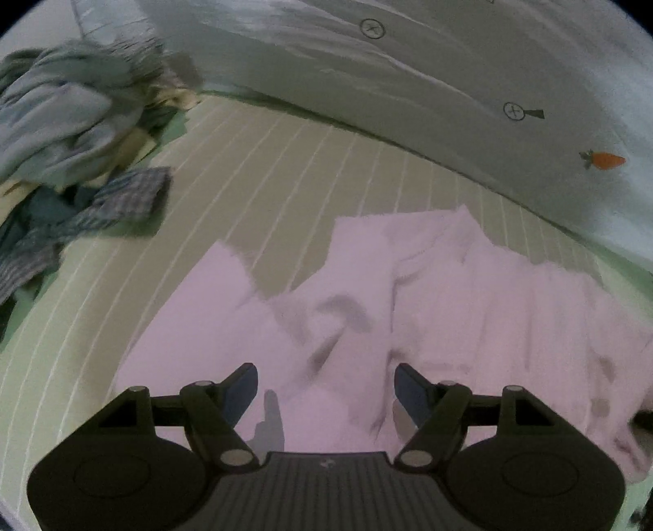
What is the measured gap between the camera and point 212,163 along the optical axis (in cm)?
32.5

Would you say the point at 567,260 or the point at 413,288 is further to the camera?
the point at 567,260

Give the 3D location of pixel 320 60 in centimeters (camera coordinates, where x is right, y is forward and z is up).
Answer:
(-0.9, 29.3, 28.6)

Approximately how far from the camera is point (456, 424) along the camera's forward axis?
7.1cm

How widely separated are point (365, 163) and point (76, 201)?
0.349 metres

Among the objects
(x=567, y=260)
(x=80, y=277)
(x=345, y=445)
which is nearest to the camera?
(x=345, y=445)

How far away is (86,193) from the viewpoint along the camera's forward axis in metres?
0.247

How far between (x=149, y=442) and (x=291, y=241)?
24.2 cm

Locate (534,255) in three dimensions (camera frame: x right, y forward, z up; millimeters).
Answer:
(267, 324, 48)

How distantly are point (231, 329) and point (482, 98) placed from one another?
0.356 m

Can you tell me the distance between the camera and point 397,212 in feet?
1.044

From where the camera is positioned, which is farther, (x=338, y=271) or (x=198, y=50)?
(x=198, y=50)

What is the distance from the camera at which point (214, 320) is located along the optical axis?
0.236 metres

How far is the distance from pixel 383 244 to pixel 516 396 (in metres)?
0.220

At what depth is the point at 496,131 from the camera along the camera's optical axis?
28.7cm

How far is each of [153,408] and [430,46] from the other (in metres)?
0.374

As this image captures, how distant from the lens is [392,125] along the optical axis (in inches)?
13.68

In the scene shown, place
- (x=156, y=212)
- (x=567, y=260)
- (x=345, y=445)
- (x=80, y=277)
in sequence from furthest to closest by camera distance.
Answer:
1. (x=567, y=260)
2. (x=156, y=212)
3. (x=80, y=277)
4. (x=345, y=445)

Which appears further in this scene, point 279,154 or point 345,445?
point 279,154

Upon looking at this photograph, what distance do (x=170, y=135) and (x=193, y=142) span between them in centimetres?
4.8

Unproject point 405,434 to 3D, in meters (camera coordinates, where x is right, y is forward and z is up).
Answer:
(0.059, 0.206, -0.108)

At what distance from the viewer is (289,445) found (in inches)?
7.74

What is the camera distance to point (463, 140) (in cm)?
32.2
